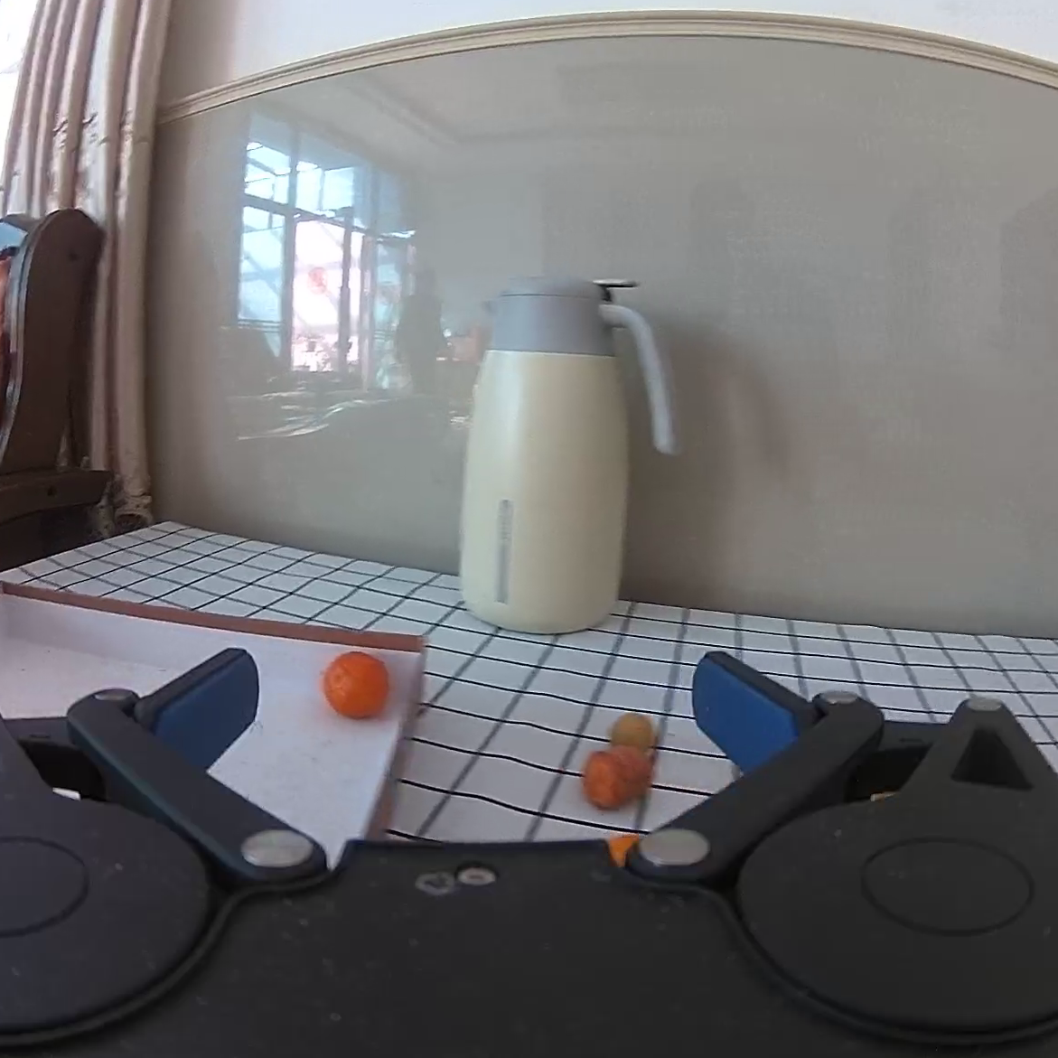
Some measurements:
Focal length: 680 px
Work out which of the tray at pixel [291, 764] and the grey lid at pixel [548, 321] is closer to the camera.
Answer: tray
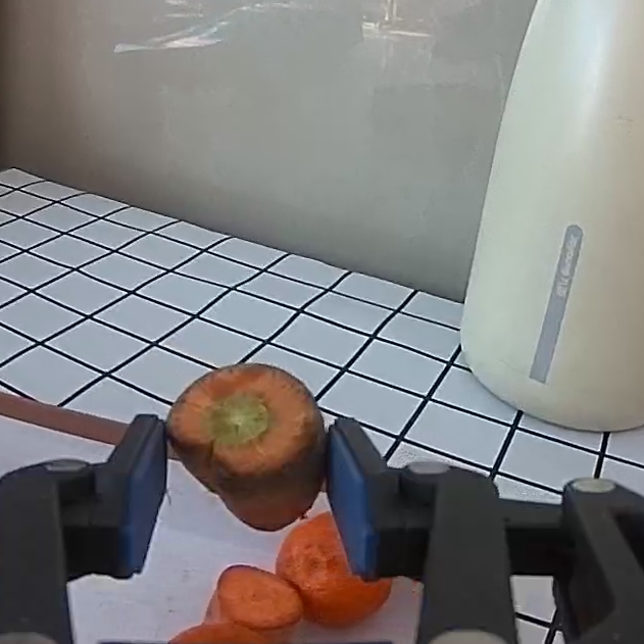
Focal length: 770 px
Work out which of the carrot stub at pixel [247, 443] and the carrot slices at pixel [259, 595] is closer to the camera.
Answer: carrot stub
